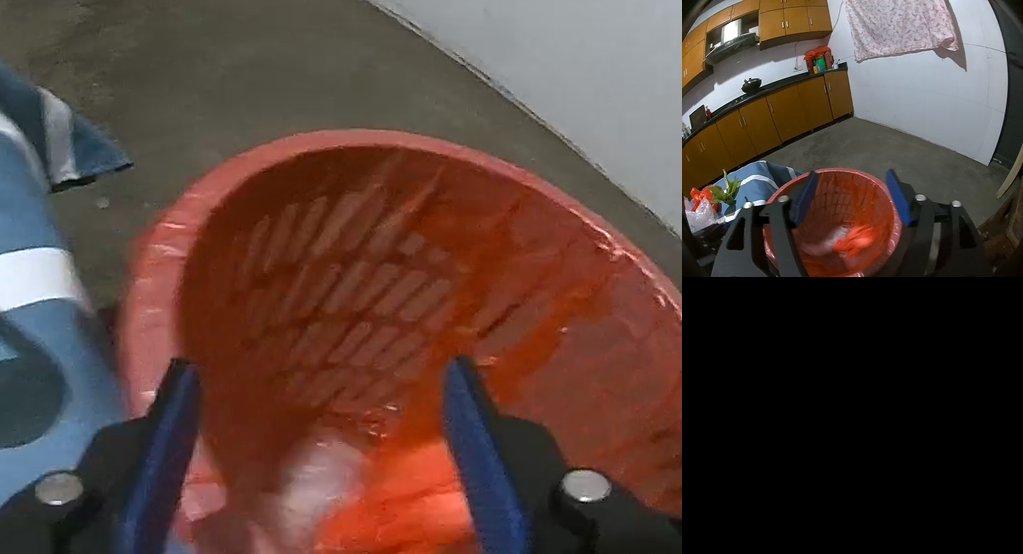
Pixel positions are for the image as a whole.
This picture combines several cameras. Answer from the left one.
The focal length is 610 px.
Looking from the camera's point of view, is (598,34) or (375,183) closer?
(375,183)

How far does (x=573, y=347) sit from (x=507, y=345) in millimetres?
47

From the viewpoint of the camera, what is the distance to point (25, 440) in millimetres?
160

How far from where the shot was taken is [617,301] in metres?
0.319

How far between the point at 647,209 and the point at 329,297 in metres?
1.175

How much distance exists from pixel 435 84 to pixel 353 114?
30.1cm

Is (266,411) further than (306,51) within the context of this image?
No

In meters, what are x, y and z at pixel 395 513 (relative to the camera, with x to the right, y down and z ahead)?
(0.035, 0.148, 0.357)

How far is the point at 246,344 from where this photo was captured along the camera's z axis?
338 millimetres

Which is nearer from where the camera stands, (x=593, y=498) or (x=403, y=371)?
(x=593, y=498)

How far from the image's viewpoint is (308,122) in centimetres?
118.3

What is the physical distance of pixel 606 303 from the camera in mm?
324

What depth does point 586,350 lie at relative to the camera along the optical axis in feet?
1.100

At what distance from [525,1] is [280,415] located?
126.0cm

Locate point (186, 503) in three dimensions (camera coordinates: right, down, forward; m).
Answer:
(-0.041, 0.062, 0.153)

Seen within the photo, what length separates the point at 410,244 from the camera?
1.179 feet

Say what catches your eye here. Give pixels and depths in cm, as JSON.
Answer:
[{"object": "red slotted bin", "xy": [524, 214], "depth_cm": 33.7}]

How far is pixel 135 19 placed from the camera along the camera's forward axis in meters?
1.305
